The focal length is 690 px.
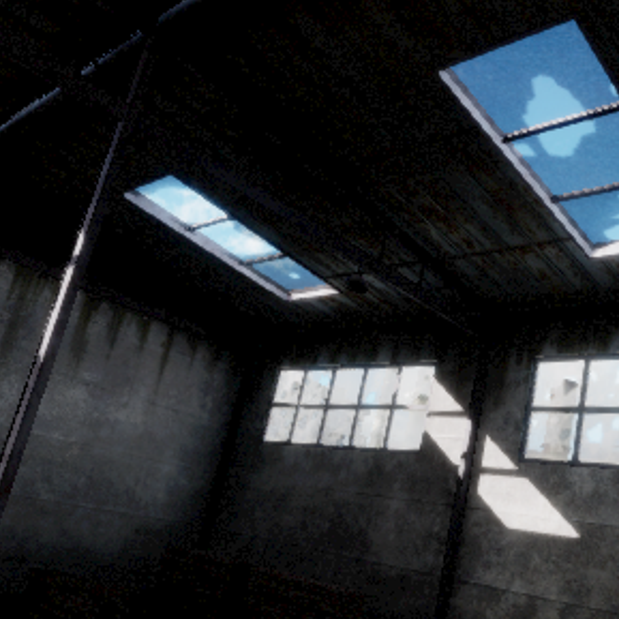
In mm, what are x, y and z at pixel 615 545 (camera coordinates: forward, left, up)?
(10166, -4961, -3829)

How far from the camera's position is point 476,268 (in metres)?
12.5

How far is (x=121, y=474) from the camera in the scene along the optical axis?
17.2m

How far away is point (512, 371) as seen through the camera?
512 inches

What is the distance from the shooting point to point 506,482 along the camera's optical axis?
12.2 metres

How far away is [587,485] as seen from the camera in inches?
430

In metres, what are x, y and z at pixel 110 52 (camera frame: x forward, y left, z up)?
(10.51, 2.62, 3.51)

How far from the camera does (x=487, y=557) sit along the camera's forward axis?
39.0 ft

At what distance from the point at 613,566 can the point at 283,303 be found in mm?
9929

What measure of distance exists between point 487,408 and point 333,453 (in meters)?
4.35

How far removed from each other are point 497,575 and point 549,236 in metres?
6.05

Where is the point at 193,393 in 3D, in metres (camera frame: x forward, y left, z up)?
(18.64, 2.85, -2.24)

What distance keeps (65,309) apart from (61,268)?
8.86 m

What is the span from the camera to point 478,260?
1220cm

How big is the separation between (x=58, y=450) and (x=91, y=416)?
3.31 ft

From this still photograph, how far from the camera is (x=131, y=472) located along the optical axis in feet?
57.0

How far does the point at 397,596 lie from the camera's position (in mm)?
13090

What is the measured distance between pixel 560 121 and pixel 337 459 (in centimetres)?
971
